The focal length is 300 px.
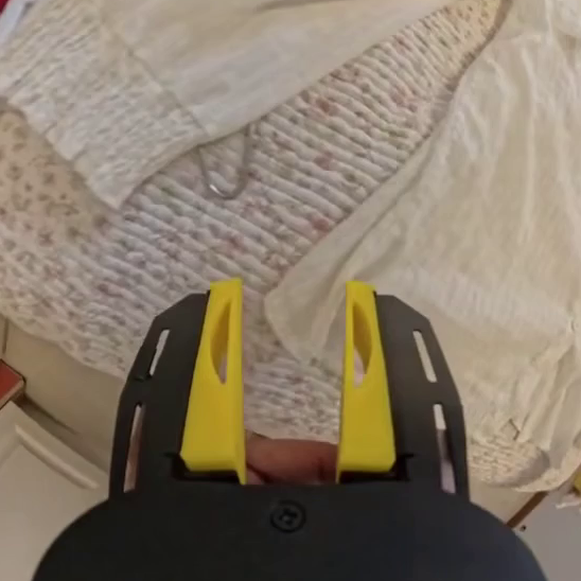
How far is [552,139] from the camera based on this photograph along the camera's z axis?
17.4cm

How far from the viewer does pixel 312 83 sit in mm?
158

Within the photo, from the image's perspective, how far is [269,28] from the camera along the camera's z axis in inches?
5.57

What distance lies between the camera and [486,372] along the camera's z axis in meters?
0.24

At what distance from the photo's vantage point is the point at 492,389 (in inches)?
9.92

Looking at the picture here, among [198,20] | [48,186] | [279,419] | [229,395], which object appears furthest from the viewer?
[279,419]

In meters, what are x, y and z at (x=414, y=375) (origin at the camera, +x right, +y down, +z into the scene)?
(0.035, 0.024, 0.079)

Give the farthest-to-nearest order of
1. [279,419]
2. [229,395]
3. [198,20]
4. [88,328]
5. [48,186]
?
[279,419], [88,328], [48,186], [198,20], [229,395]

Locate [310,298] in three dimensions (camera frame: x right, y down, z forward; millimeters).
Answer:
(13, 5, 193)

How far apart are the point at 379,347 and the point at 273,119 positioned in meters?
0.15

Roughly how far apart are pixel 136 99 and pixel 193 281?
0.11 meters

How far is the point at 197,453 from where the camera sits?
0.06 meters

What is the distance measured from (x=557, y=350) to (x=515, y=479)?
0.25 metres

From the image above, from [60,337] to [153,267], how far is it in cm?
10.5

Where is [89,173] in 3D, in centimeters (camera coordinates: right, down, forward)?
(-11.1, -6.3, 13.6)

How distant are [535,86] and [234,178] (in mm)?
260

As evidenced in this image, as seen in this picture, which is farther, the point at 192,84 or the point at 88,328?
the point at 88,328

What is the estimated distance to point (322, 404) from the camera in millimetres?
232

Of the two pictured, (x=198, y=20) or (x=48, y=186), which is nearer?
(x=198, y=20)

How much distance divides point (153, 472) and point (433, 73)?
0.868 feet

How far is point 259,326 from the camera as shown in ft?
0.64

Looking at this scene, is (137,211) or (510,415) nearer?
(137,211)

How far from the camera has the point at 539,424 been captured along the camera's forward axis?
28.2 cm
